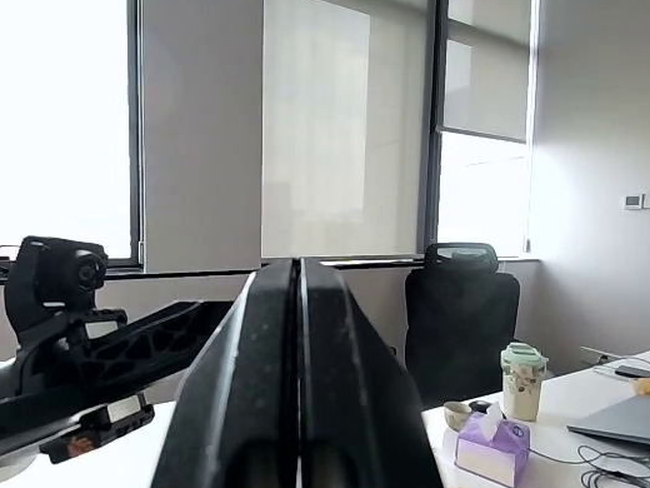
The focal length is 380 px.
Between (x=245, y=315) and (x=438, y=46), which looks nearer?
(x=245, y=315)

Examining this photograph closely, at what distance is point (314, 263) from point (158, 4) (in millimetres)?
1701

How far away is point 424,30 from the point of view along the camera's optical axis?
86.01 inches

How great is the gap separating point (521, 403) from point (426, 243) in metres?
1.385

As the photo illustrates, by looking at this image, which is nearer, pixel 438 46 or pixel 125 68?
pixel 125 68

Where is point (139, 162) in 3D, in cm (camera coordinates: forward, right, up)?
(139.9, -69.6, 30.7)

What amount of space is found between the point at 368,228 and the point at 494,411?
1376 mm

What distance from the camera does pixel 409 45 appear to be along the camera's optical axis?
2.140m

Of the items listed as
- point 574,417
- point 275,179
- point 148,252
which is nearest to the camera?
point 574,417

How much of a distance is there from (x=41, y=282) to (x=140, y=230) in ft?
4.334

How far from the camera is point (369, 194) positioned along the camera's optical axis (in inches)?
80.14

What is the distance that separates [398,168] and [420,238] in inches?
16.55

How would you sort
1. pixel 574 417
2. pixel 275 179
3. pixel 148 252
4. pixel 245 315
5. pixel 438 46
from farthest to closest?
pixel 438 46, pixel 275 179, pixel 148 252, pixel 574 417, pixel 245 315

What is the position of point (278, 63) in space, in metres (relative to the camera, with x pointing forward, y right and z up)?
(1.762, -0.219, 0.837)

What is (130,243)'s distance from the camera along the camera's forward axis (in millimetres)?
1447

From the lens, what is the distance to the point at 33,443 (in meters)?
0.188

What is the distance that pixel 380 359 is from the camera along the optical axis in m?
0.067

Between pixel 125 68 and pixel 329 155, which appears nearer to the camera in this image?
pixel 125 68

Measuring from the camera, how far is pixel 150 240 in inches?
55.02

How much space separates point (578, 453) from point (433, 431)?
26.3 centimetres

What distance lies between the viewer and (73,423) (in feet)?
0.638

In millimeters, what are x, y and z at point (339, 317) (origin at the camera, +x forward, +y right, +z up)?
(70, 3, -14)

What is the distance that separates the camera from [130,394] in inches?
7.90
